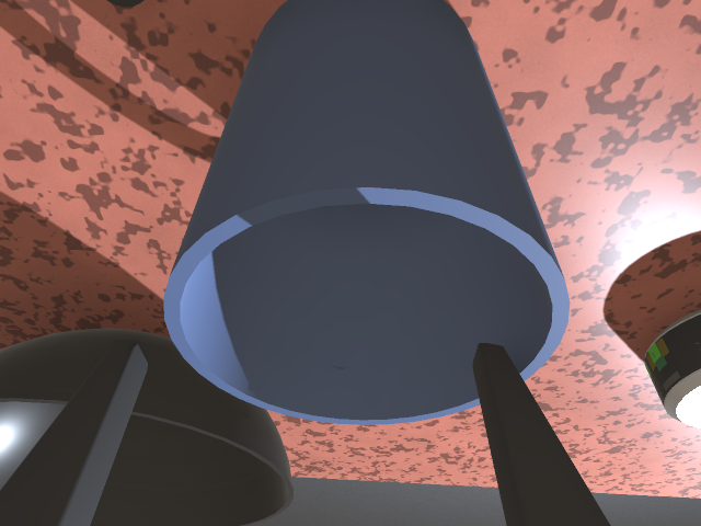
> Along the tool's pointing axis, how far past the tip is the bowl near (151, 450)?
8.8 centimeters
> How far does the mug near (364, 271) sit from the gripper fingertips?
5.5 centimeters
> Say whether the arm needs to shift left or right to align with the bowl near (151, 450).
left
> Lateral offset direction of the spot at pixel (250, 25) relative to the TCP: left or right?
left
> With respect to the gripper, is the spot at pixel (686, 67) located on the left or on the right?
right
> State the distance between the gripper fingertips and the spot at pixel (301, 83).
5.8 centimeters
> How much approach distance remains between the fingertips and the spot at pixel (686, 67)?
8.9 centimeters
